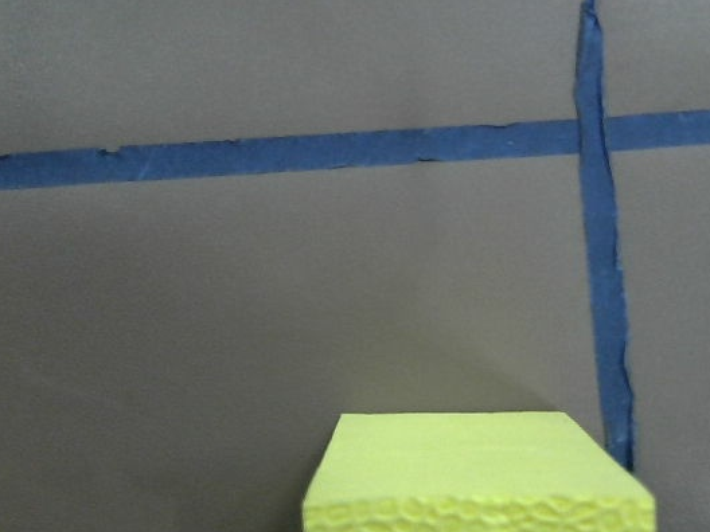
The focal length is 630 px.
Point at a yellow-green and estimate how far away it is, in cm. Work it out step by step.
Pixel: (513, 473)
Edge pixels: (316, 473), (628, 473)
Size in pixels = 628 − 316 = 312 px
True size ≈ 6.1 cm
Depth = focal length × true size ÷ size in pixels = 630 × 6.1 ÷ 312 = 12.3 cm
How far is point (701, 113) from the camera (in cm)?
17.9
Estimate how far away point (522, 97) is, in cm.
17.8
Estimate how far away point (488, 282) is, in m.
0.173
